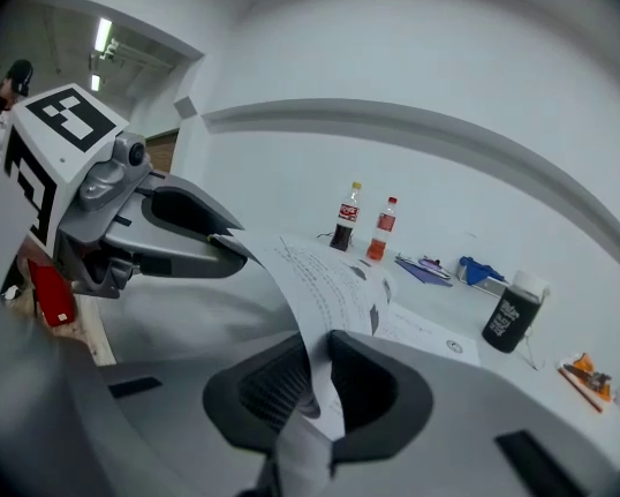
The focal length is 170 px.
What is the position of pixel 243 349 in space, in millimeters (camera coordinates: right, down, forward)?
(-35, 52, 81)

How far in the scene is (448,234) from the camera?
0.78m

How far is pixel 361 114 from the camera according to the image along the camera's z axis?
2.888ft

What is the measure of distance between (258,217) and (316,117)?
0.84 meters

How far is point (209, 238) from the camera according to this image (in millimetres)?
130

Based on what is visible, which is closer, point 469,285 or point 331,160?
point 469,285

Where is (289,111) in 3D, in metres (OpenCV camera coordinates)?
(-0.156, -0.995, 1.077)

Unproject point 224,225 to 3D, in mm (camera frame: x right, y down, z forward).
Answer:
(-79, -21, 151)

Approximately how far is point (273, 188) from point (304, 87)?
2.347ft

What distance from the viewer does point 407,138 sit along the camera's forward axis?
80.5 cm

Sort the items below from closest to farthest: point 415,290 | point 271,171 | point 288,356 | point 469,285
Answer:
point 288,356
point 415,290
point 469,285
point 271,171

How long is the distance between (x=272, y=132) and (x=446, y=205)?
1.28 meters

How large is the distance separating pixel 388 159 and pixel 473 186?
48.9 centimetres

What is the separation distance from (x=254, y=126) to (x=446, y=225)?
1570 mm

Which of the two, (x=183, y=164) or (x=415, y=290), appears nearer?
(x=415, y=290)

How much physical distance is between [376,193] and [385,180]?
89 millimetres

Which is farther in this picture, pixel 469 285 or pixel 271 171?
pixel 271 171

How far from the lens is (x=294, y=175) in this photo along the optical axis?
114.1 cm

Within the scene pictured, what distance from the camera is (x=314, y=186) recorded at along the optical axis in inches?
42.87

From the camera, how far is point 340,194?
1.02 m

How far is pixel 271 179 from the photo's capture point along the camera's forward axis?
123.1cm

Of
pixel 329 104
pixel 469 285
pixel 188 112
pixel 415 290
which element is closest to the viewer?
pixel 415 290

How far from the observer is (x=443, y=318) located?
12.07 inches
